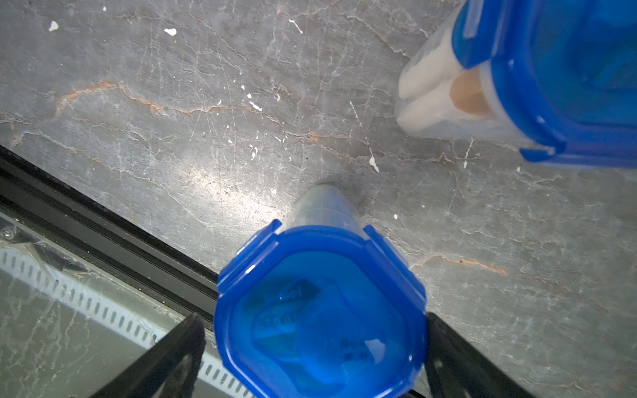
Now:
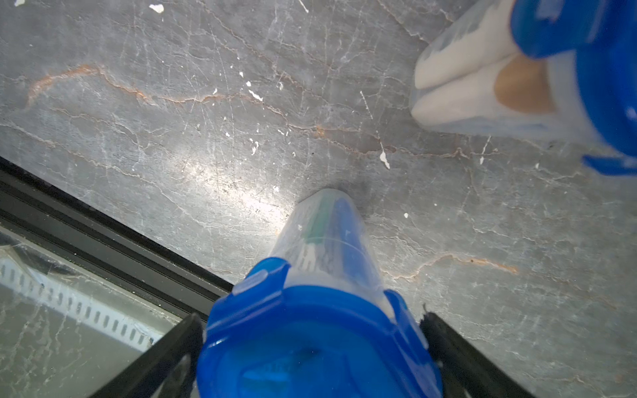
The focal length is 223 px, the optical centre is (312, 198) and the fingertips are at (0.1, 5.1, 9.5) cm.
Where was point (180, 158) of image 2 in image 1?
[187, 163]
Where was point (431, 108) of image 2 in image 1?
[410, 116]
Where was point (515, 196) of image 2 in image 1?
[499, 198]
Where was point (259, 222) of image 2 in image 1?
[257, 222]
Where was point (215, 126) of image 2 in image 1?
[218, 134]
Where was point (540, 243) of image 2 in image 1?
[526, 245]
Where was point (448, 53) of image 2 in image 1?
[421, 66]
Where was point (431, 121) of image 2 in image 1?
[413, 127]
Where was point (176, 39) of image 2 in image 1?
[186, 58]
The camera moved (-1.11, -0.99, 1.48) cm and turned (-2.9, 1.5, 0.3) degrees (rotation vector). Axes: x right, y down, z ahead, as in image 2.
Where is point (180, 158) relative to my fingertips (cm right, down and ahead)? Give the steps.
Same point in image 1: (187, 163)
Lens distortion: small
Corrected for the turn = (187, 163) rotated by (2.9, -1.5, -0.3) degrees = (178, 151)
Shift in y = 151 - 158 = -7 px, too small to triangulate
Depth: about 21.0 cm
Right of the camera: about -12.4 cm
Down from the camera: about -3.5 cm
From the fingertips = (right, down, depth) - fingertips = (-12.4, -3.5, 21.0) - (0.1, 5.1, 9.5) = (-12.5, -8.6, 11.5) cm
Would the fingertips close on that exact spot? no
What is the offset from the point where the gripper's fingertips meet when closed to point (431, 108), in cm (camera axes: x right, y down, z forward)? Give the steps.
Same point in image 1: (410, 116)
Lens distortion: small
Corrected for the turn = (410, 116) rotated by (2.9, -1.5, -0.3) degrees = (405, 103)
Shift in x = 405 - 431 = -26 px
Pixels from centre = 405 - 312 = 93 px
Depth = (focal length * move right - pixels from centre * move ahead) / shift = (223 * (-1.11) - 93 * 1.48) / (-26) = (-247.53 - 137.64) / (-26) = -385.17 / (-26) = 14.8 cm
Right of the camera: about 7.9 cm
Down from the camera: about -5.5 cm
From the fingertips = (right, down, depth) - fingertips = (7.9, -5.5, 14.8) - (0.1, 5.1, 9.5) = (7.8, -10.6, 5.3) cm
Would the fingertips close on that exact spot? no
